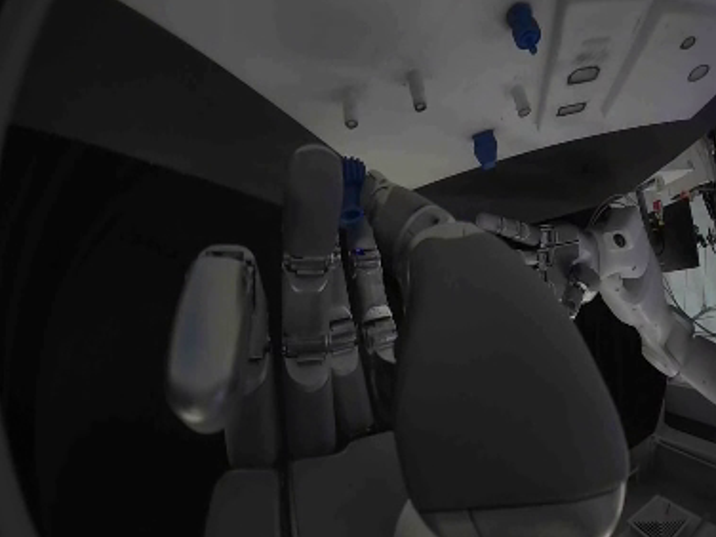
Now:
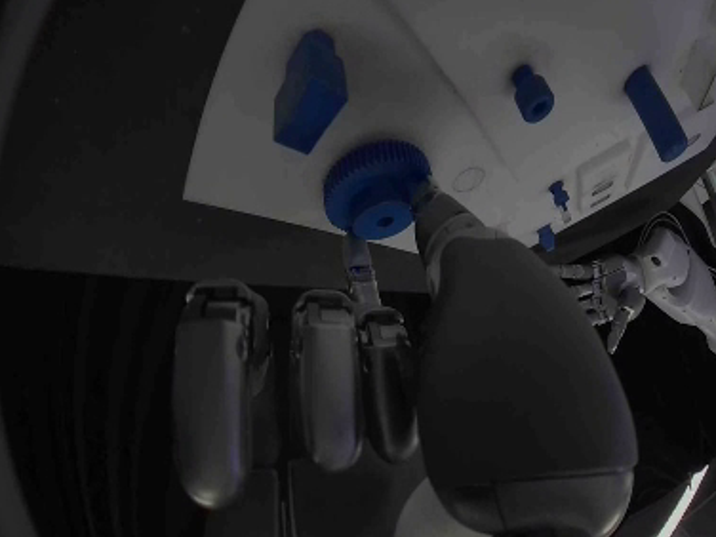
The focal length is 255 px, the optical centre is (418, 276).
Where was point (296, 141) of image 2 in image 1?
moved
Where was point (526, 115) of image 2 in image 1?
moved
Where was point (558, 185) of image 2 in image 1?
[525, 11]
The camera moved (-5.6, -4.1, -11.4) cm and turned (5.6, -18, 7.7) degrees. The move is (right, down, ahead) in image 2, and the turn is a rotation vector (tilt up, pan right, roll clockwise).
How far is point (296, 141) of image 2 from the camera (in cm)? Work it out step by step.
Match in image 1: it moved, so can't triangulate
Depth by eye: about 6.7 cm
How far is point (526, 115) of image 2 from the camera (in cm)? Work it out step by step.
Match in image 1: it moved, so can't triangulate
Depth by eye: about 8.0 cm
